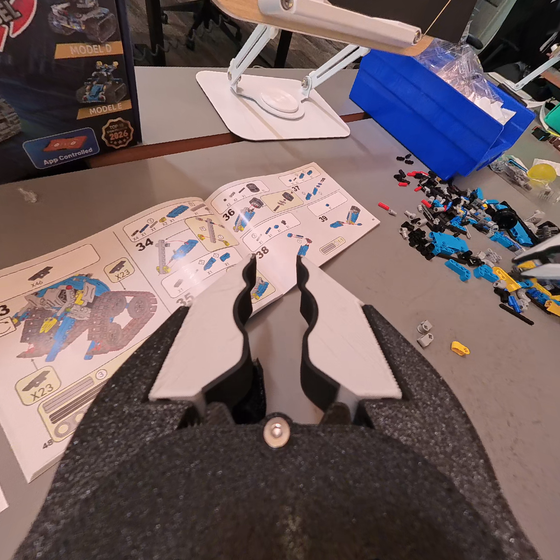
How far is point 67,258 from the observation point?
174 millimetres

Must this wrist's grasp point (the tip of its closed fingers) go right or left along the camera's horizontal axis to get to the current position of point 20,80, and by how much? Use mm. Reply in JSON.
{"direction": "left", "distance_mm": 171}

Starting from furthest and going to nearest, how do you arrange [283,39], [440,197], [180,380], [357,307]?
[283,39]
[440,197]
[357,307]
[180,380]

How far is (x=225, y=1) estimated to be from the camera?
19.3 centimetres

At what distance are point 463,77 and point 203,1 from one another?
2.296 meters

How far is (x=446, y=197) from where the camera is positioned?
387 millimetres

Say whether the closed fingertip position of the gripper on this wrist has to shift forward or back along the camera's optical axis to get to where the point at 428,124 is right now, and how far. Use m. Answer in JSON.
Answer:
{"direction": "forward", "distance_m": 0.250}

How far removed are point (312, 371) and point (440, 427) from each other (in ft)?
0.109

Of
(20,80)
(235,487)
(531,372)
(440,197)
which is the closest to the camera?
(235,487)

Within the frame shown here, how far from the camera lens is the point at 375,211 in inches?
12.70

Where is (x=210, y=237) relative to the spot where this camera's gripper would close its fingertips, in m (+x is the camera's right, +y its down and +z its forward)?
(-0.061, -0.023, 0.053)

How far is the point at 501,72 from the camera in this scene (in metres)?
1.992

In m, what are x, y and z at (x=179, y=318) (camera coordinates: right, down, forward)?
(-0.037, 0.014, 0.087)

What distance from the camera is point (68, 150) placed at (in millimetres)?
207

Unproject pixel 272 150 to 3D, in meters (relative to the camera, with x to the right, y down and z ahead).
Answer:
(-0.010, -0.177, 0.322)

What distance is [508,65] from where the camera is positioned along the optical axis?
2.057 meters

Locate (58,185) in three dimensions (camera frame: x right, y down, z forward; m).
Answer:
(-0.193, -0.082, 0.204)

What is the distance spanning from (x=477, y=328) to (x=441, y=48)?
49.7 cm

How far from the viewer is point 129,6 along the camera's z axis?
178.1 centimetres

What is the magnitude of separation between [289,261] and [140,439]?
18.2 centimetres

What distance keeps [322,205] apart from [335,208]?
0.061 ft

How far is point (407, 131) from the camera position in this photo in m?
0.433

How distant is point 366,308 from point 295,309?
12.4 centimetres

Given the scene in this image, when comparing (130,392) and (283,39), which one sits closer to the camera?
(130,392)

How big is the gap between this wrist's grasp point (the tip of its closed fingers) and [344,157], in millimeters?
297

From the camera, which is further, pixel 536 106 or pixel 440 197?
pixel 536 106

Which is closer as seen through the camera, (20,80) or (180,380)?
(180,380)
